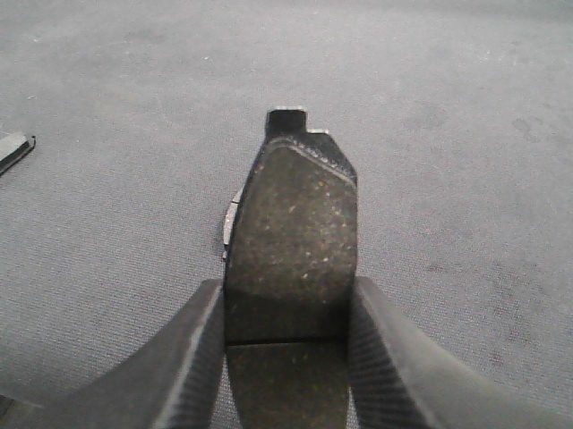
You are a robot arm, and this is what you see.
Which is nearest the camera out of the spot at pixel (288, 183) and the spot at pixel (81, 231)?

The spot at pixel (288, 183).

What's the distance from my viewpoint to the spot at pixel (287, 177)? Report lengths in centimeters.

11.5 cm.

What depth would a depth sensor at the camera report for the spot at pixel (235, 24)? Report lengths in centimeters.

72.6 cm.

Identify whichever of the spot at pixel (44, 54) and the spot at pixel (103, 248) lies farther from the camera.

The spot at pixel (44, 54).

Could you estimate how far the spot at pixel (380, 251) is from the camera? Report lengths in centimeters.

39.6 cm.

